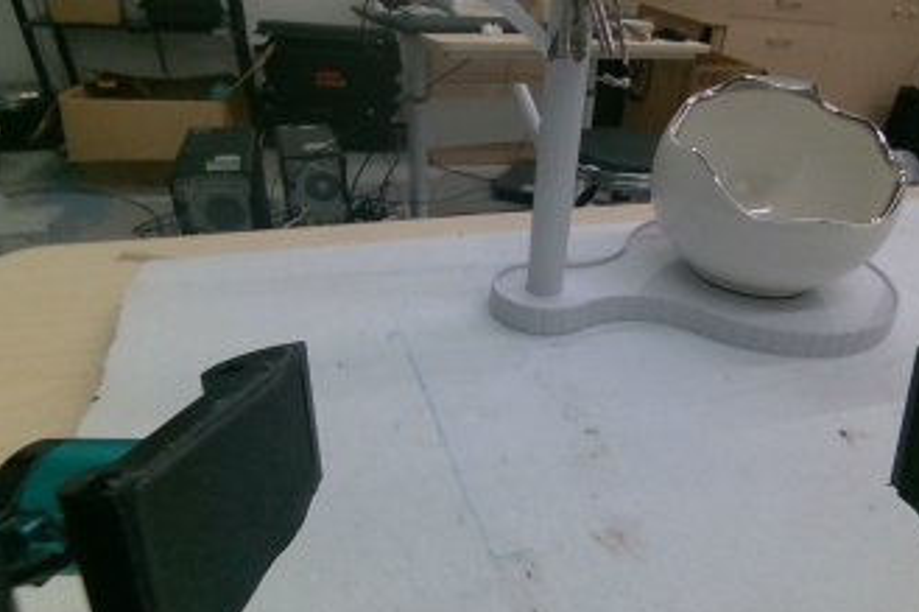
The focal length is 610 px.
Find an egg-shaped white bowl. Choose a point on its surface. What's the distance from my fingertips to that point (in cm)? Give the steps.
Where the fingertips would meet: pixel (596, 375), depth ≈ 11.4 cm
Egg-shaped white bowl: pixel (777, 171), depth ≈ 38.6 cm
Forward = object depth - fingertip depth = 38.6 - 11.4 = 27.2 cm
Right of the fingertips ≈ 13.9 cm
Down from the fingertips ≈ -11.2 cm
Straight-line distance = sqrt(forward^2 + right^2 + down^2) = sqrt(27.2^2 + 13.9^2 + (-11.2)^2) = 32.5 cm
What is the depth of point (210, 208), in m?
1.355
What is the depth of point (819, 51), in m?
2.666
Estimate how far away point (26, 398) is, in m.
0.276
